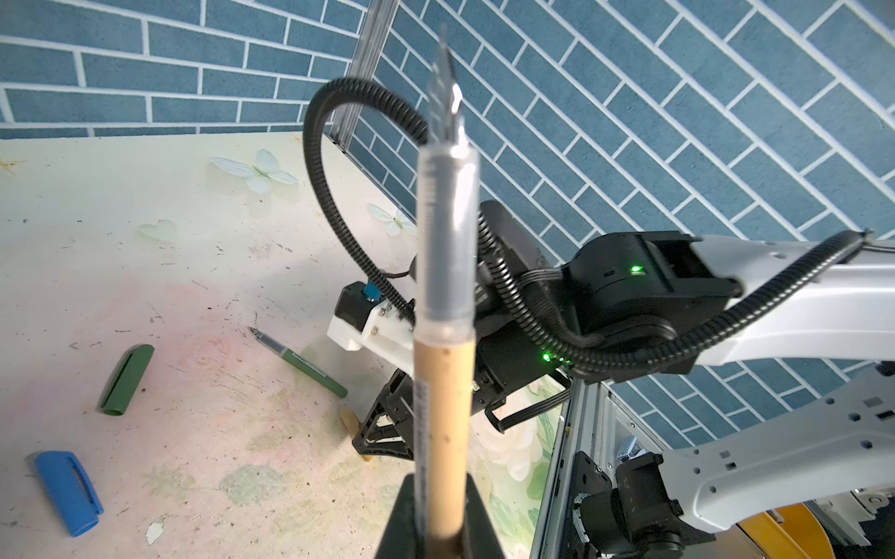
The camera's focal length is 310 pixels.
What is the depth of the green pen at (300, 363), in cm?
33.4
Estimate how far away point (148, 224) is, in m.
0.35
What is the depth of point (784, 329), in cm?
16.3
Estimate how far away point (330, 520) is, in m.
0.29
